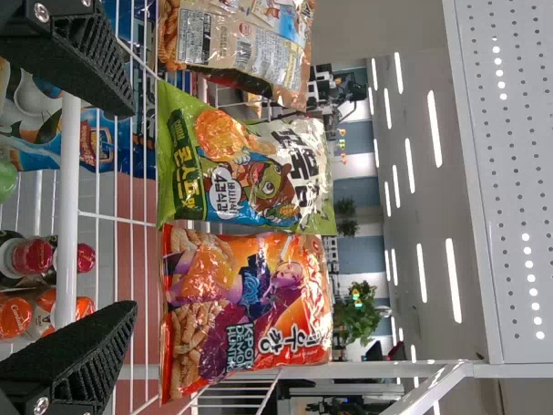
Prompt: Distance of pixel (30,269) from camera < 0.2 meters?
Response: nope

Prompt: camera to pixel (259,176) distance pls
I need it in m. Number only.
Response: 0.392

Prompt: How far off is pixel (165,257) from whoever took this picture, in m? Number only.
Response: 0.361

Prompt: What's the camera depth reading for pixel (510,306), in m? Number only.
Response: 0.404

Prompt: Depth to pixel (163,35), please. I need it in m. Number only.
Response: 0.406

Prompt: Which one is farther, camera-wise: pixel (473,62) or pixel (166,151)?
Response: pixel (473,62)

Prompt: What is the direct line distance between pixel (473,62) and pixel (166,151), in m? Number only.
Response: 0.391

